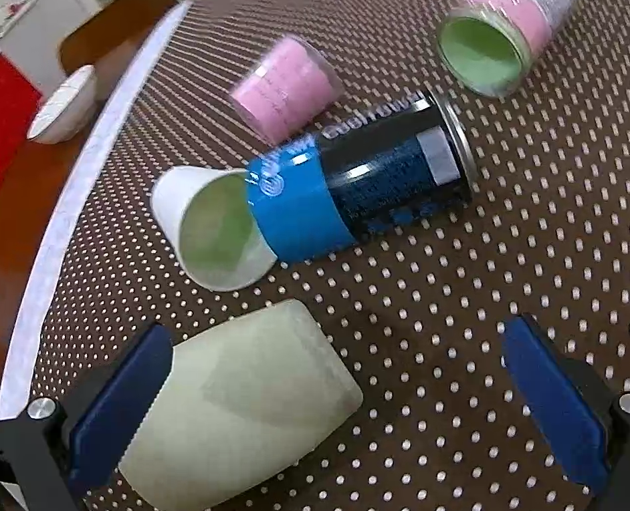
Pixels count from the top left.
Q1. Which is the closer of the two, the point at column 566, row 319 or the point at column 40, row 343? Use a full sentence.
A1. Looking at the point at column 566, row 319 and the point at column 40, row 343, the camera sits closer to the point at column 566, row 319.

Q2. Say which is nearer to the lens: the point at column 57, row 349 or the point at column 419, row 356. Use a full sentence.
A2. Weighing the point at column 57, row 349 against the point at column 419, row 356 for camera distance, the nearer is the point at column 419, row 356.

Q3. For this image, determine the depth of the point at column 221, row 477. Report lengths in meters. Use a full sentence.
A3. The point at column 221, row 477 appears at a camera distance of 0.155 m.

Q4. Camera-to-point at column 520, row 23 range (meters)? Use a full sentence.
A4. The point at column 520, row 23 appears at a camera distance of 0.196 m.

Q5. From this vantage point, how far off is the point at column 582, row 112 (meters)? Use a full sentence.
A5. The point at column 582, row 112 appears at a camera distance of 0.210 m.

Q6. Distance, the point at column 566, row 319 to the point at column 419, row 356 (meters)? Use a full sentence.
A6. Taking depth into account, the point at column 566, row 319 and the point at column 419, row 356 are 0.074 m apart.

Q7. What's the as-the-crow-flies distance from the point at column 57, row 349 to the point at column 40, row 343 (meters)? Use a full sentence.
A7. Measured in 3D, the distance from the point at column 57, row 349 to the point at column 40, row 343 is 0.044 m.

